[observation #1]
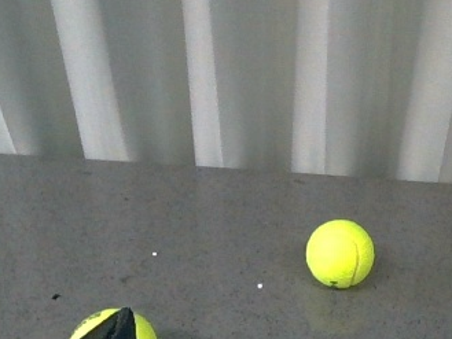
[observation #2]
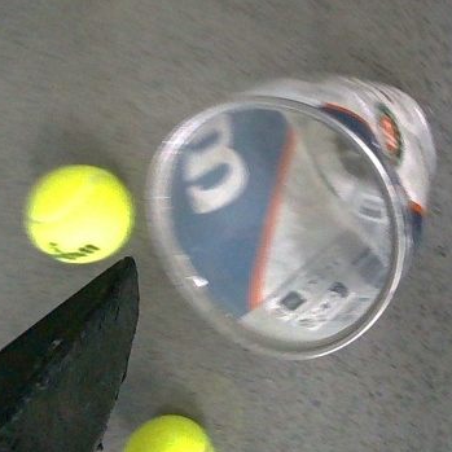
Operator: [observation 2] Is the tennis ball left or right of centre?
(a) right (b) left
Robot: b
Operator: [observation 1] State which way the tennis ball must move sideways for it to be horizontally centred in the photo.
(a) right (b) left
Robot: b
